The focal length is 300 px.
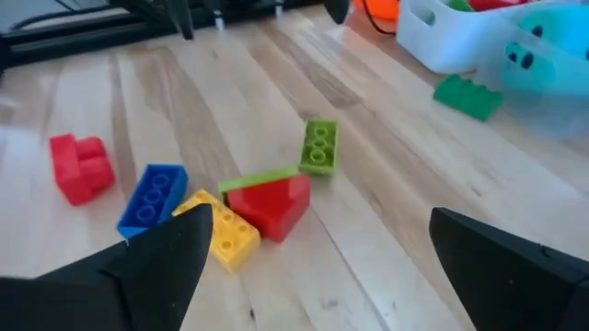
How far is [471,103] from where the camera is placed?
325 mm

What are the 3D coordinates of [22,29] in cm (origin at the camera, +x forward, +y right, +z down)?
(44.8, -41.0, -20.6)

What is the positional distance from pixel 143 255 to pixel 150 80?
0.384 meters

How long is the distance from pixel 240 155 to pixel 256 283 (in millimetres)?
129

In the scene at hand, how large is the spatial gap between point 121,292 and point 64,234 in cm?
23.8

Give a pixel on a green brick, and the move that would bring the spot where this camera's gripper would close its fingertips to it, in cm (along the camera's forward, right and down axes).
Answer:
(319, 147), offset (16.4, 1.2, -3.6)

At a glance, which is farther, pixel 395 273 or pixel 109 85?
pixel 109 85

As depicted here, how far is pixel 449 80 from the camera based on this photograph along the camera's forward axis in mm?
347

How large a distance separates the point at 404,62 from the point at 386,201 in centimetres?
24.4

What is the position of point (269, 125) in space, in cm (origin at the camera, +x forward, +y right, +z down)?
(32.8, -2.8, -4.5)

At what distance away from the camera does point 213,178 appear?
0.279m

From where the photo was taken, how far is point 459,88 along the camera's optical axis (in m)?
0.335

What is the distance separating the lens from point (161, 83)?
38.7cm

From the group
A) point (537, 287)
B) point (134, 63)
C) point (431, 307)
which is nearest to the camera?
point (537, 287)

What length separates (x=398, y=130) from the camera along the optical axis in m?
0.321

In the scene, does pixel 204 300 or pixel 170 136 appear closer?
pixel 204 300

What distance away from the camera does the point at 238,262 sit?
0.217 metres

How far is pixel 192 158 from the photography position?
0.972 feet
